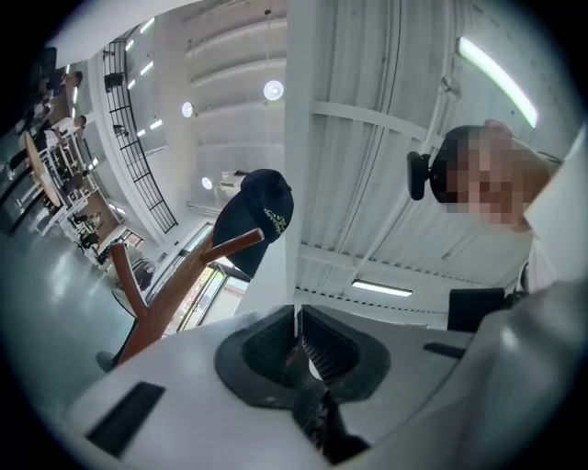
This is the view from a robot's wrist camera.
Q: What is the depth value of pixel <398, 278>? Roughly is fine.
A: 2.3 m or so.
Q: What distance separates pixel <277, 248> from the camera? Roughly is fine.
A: 4.9 m from the camera.
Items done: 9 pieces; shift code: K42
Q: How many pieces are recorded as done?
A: 9 pieces are recorded as done.
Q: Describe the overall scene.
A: A fisheye view looks past dark gripper jaws toward a brown wooden stand with a dark cap at its pegs. A person in a white-collared top leans in on the right, their face blurred. Behind them is a bright, high-ceilinged room with strip lights, round lamps and work tables.
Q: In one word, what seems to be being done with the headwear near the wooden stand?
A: Hanging
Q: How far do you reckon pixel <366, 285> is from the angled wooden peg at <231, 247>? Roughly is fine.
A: 2.6 m or so.
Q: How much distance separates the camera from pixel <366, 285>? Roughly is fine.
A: Maybe 2.3 m.
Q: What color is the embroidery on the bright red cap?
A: The cap is dark navy or black rather than bright red, and its embroidery is a light yellowish color.
